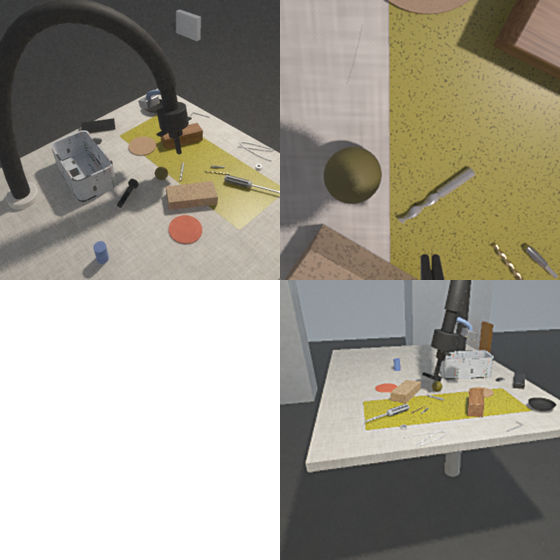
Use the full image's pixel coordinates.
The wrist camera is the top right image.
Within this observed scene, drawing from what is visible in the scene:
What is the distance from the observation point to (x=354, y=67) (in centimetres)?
18.9

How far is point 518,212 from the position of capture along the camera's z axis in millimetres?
226

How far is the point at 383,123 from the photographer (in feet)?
0.662

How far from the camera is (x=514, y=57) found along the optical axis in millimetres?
188

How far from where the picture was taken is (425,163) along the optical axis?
0.694ft

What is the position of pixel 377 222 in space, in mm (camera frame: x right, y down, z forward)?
(-35, 68, 228)

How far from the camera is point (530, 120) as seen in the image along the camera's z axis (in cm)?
20.2

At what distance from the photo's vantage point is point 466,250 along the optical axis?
0.777ft

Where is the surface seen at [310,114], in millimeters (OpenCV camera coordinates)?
(-80, -18, 199)

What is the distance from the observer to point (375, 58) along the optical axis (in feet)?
0.615

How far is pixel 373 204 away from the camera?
223 millimetres

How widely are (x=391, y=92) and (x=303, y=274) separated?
0.495ft

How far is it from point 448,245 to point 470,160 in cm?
7.8

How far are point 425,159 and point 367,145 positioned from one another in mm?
45

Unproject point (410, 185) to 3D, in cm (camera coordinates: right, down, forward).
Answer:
(-0.7, 3.6, 21.7)
